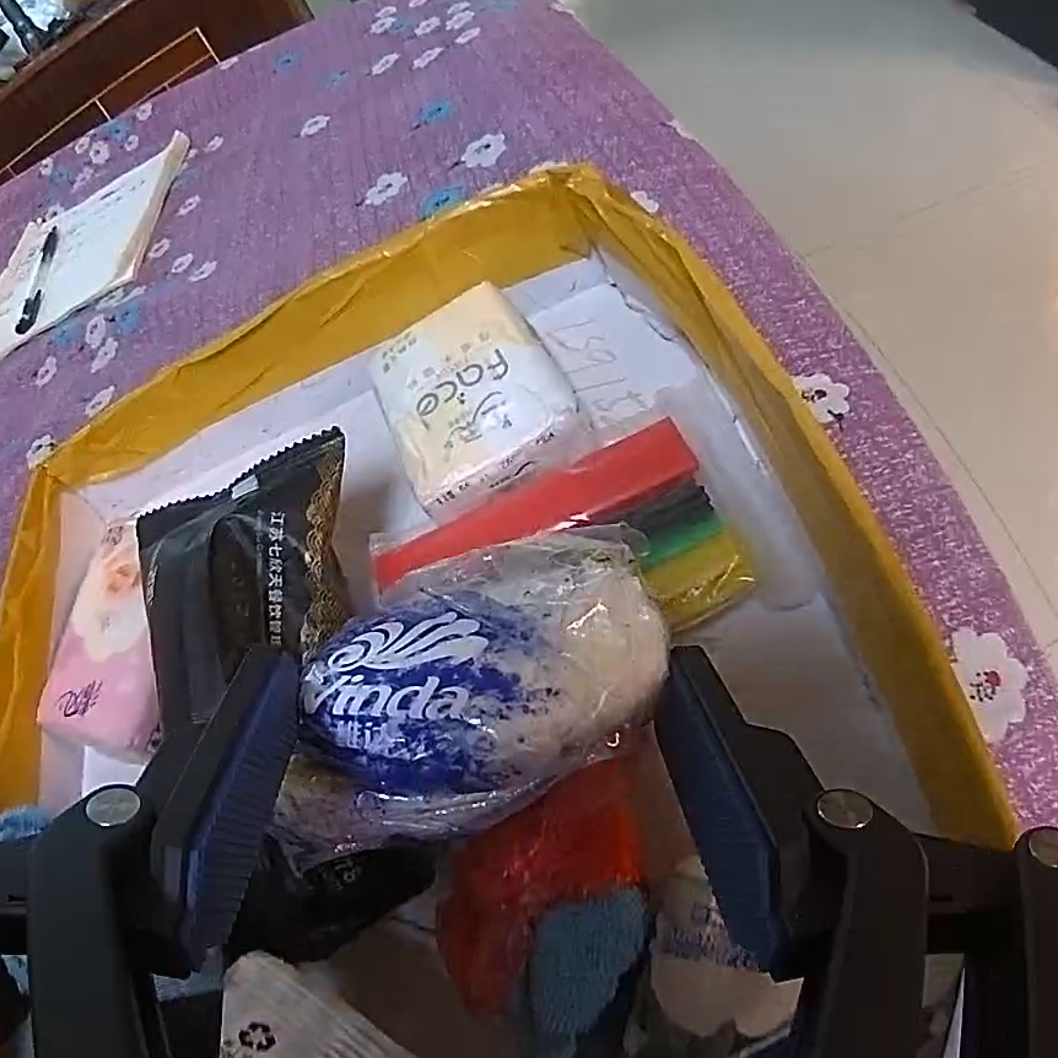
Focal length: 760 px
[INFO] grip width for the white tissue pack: 1.9 inches
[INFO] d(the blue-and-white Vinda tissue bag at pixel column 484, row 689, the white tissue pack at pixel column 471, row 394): 4.2 inches
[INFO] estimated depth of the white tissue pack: 7.9 inches
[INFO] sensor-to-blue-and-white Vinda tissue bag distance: 4.2 inches
